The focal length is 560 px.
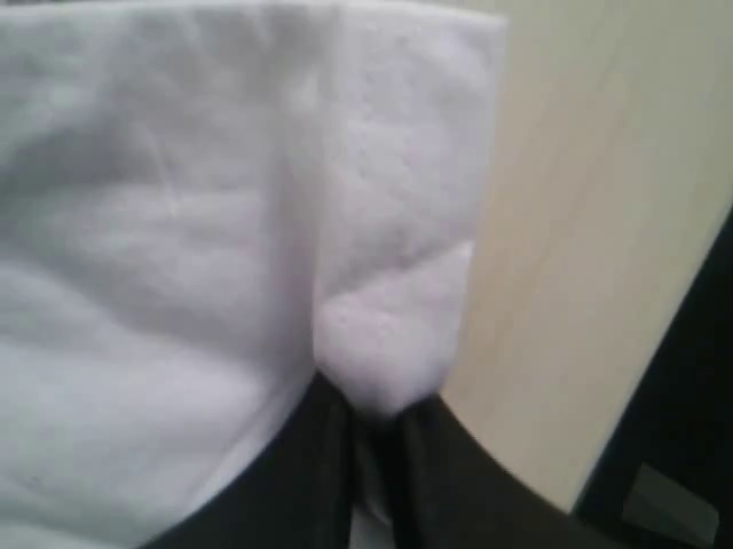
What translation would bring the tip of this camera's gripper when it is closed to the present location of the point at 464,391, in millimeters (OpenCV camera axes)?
(20, -1, 2)

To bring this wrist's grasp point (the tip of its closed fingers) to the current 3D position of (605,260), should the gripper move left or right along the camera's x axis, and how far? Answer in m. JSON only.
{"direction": "right", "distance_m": 0.047}

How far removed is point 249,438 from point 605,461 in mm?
79

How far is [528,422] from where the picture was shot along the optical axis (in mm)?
124

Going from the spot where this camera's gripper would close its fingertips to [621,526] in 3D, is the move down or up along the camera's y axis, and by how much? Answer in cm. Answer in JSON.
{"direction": "down", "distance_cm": 3.2}

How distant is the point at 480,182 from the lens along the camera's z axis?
111 mm

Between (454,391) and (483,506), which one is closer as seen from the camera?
(483,506)

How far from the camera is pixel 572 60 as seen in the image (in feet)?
0.346

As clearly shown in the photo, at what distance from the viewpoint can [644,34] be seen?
0.105 m

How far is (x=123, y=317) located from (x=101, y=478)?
3.2 centimetres

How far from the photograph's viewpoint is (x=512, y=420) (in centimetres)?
12.4

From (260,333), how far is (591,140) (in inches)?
2.99

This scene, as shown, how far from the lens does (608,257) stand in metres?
0.115

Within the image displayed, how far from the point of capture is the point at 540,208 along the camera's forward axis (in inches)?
4.42

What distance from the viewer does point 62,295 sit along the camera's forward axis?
110 millimetres

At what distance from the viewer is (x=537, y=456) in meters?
0.127

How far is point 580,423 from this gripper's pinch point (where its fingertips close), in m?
0.047

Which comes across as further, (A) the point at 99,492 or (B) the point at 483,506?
(A) the point at 99,492

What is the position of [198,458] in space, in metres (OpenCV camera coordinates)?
(-0.034, 0.042, 0.115)

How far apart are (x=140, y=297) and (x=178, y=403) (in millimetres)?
22

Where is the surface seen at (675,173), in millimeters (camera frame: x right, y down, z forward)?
(61, -15, 112)

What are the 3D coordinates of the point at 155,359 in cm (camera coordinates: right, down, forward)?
(-4.2, 2.2, 11.3)

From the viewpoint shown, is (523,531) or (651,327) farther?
(651,327)

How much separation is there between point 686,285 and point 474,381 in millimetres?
48

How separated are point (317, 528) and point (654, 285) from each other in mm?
89
